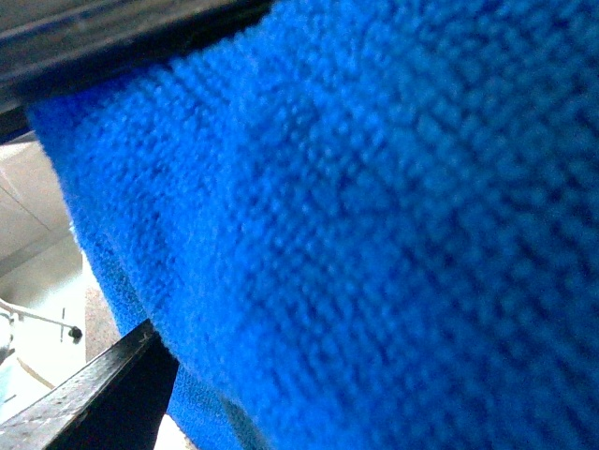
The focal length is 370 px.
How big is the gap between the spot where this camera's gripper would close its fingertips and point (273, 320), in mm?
44

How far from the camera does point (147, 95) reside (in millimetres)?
62

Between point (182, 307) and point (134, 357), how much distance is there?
0.016 metres

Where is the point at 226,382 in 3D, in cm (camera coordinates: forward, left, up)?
(6.6, 1.3, -2.7)

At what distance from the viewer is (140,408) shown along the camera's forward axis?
0.078 meters

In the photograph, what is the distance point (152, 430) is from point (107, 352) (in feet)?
0.075

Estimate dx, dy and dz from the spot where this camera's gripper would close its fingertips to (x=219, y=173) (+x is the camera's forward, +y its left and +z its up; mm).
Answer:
(-42, 20, 31)

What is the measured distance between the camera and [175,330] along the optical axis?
0.073m

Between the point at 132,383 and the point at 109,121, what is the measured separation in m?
0.050

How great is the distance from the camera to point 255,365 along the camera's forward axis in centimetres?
6.1

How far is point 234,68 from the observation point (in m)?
0.059

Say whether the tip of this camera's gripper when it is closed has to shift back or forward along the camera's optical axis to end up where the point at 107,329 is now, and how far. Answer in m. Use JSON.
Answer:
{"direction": "forward", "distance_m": 0.414}

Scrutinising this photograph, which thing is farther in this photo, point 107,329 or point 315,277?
point 107,329

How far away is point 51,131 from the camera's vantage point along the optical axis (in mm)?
67

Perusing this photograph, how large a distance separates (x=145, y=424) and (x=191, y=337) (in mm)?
28

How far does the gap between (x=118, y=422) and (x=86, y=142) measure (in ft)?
0.174

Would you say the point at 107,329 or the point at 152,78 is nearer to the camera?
the point at 152,78

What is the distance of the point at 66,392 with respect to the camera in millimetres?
65

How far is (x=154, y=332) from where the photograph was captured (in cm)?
8.1

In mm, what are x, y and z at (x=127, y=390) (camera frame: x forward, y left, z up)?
(73, 34, -32)

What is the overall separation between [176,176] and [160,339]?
0.130 ft

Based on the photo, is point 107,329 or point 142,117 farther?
point 107,329

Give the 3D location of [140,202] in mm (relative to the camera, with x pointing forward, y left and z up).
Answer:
(65, 28, 5)

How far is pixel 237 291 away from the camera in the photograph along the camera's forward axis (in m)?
0.060
